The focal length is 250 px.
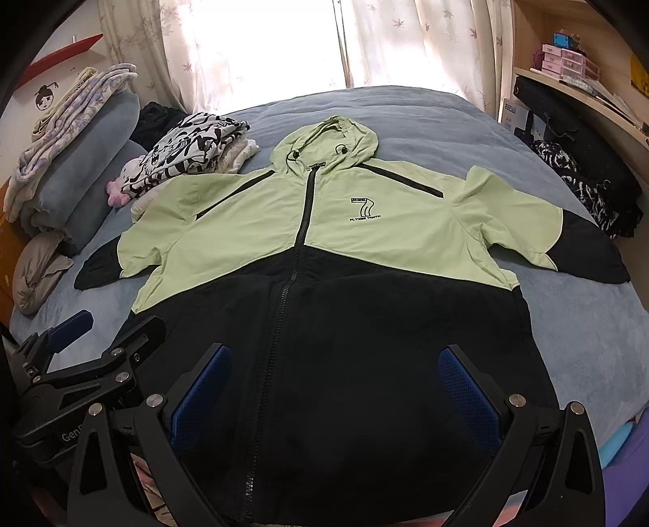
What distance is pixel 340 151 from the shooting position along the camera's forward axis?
57.0cm

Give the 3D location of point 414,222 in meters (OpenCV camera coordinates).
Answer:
(0.143, -0.088, 0.385)

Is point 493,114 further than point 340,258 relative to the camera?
Yes

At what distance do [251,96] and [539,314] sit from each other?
203.3cm

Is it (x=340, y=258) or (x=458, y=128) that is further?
(x=458, y=128)

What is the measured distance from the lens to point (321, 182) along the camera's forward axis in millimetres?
501

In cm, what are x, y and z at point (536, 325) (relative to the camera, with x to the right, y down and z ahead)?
(27.5, 6.4, 23.8)

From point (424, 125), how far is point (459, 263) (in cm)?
66.3

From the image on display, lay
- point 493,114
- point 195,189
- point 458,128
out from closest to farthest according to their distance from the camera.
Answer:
point 195,189 < point 458,128 < point 493,114

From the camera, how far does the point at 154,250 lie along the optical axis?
1.426 ft

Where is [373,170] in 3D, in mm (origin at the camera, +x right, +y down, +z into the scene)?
(103, -237, 515)

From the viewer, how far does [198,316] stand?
11.85 inches

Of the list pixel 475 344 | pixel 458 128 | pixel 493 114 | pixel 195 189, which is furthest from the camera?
pixel 493 114

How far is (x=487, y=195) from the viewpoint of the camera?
0.400 m

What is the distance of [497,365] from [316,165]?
537mm

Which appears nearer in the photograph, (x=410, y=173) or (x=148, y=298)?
(x=148, y=298)

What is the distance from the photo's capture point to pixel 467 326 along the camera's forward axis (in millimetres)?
242

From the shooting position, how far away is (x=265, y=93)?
56.26 inches

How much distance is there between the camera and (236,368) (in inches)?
9.45

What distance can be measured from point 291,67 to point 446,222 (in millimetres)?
1684

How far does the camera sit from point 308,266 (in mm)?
350

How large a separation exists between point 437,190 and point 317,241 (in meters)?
0.272

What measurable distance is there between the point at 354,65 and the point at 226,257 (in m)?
1.661
